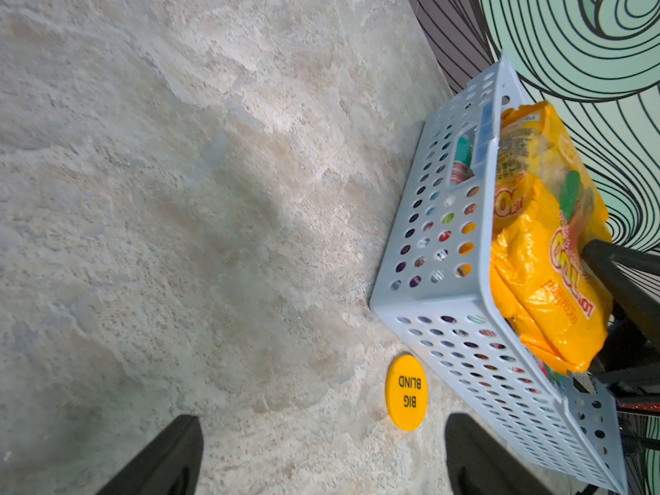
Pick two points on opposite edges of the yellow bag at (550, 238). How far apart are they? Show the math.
Actual size ≈ 18.7 cm
Opposite edges: (548, 102), (552, 368)
Size in the image = √((552 − 548)² + (368 − 102)²) = 266 px
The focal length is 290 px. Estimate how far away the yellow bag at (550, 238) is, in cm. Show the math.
Depth = focal length × actual size ÷ size in the image = 290 × 18.7 ÷ 266 = 20.4 cm
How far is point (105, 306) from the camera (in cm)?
11.1
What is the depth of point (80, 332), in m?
0.105
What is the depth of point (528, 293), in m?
0.189
